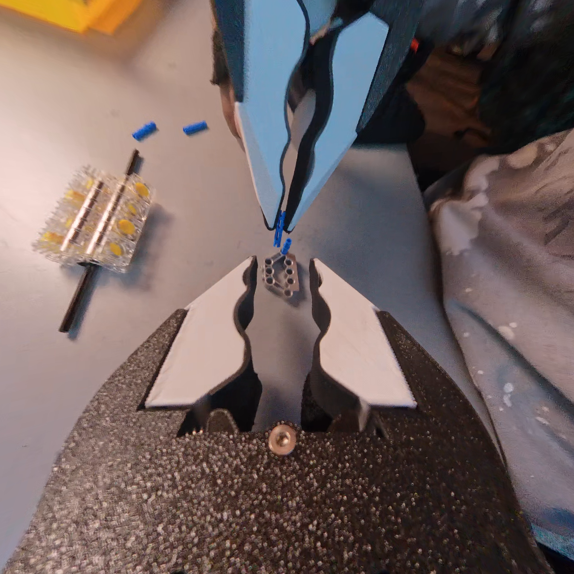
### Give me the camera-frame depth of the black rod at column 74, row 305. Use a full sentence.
Measured from the camera, the black rod at column 74, row 305 is 5.7 inches away.

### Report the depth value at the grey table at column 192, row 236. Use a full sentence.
The grey table at column 192, row 236 appears at a camera distance of 7.4 inches.

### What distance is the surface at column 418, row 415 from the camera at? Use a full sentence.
The range from the camera to the surface at column 418, row 415 is 2.4 inches.

